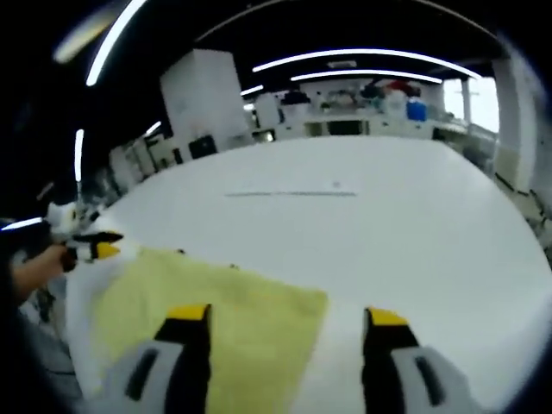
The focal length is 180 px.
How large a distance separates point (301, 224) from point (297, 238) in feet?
0.101

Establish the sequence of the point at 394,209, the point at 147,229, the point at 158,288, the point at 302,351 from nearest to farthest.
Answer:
the point at 302,351 < the point at 158,288 < the point at 394,209 < the point at 147,229

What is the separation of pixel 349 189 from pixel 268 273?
0.223 metres

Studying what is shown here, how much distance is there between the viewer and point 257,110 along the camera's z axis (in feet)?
6.801

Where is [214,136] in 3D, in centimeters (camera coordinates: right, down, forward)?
(-109.1, -135.8, 251.7)

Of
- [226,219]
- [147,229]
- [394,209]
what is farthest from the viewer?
[147,229]

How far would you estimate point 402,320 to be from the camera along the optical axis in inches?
3.03

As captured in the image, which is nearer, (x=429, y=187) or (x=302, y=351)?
(x=302, y=351)

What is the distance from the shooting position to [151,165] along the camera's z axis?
397.9 cm

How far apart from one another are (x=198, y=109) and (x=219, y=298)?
10.405ft

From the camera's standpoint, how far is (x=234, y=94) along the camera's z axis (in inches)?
106.46

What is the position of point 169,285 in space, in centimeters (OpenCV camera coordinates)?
(-14.8, 8.4, 19.3)

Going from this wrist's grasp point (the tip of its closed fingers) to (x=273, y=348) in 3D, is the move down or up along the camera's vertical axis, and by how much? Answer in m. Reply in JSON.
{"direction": "down", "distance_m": 0.048}

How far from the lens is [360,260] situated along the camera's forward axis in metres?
0.186

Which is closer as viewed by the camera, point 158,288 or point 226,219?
point 158,288

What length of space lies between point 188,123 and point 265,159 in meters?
2.825

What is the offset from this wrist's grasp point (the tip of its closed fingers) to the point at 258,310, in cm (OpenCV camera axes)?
(-3.4, 2.7, 2.8)

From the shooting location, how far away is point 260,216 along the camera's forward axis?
313 millimetres

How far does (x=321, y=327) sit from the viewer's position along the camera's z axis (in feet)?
0.448

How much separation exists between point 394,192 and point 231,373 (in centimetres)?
35.1

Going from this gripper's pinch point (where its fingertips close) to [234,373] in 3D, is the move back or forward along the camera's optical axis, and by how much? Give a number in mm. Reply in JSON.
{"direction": "back", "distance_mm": 23}

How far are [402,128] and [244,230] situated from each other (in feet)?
7.110

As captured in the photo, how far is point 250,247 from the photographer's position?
0.824 ft

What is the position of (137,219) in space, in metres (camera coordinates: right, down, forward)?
(-0.505, -0.009, 0.483)

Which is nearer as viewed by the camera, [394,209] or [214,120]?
[394,209]

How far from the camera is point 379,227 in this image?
0.221 m

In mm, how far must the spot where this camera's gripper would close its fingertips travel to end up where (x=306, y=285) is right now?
55
